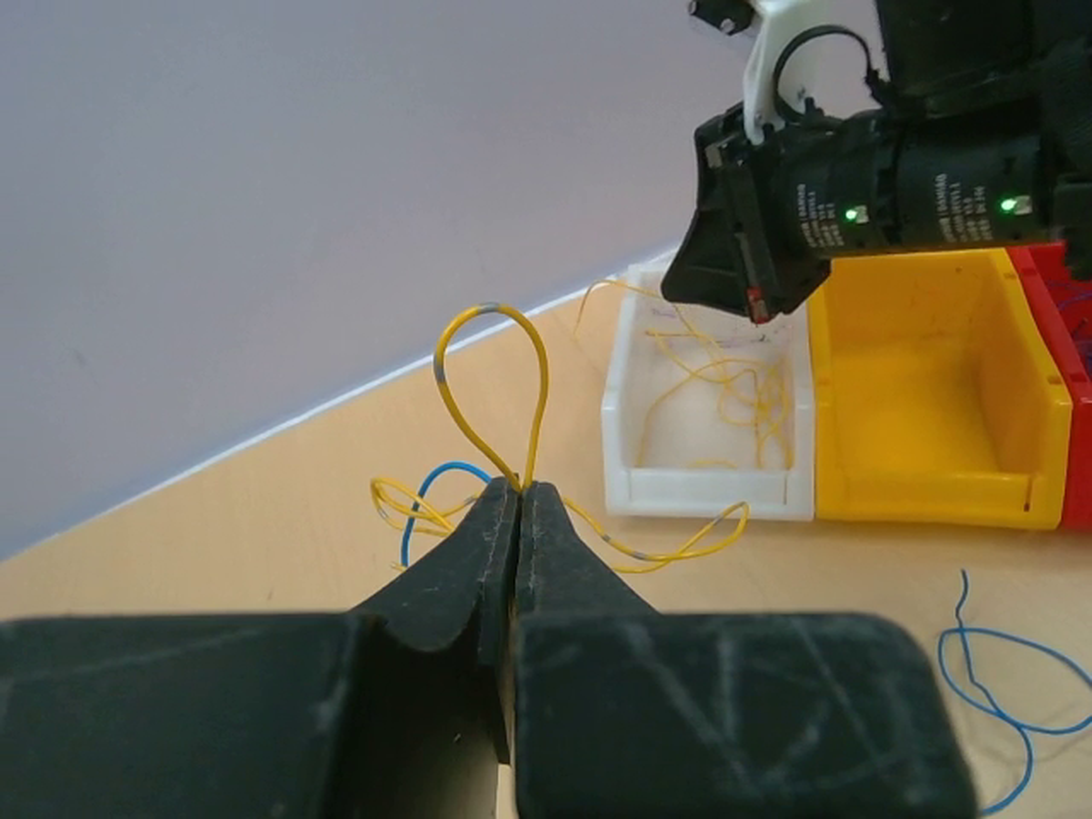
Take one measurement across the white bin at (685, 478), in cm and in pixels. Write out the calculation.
Physical span ≈ 12.0 cm
Edges: (603, 403), (813, 409)
Span in pixels = √((813 - 603)² + (409 - 403)²) = 210 px
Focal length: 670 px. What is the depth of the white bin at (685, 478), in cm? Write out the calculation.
Depth = focal length · physical span / span in pixels = 670 · 12.0 / 210 = 38.3 cm
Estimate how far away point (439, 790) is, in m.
0.058
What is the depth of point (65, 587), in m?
0.509
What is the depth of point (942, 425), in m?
0.429
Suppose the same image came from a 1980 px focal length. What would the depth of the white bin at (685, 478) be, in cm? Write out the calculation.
Depth = focal length · physical span / span in pixels = 1980 · 12.0 / 210 = 113.1 cm
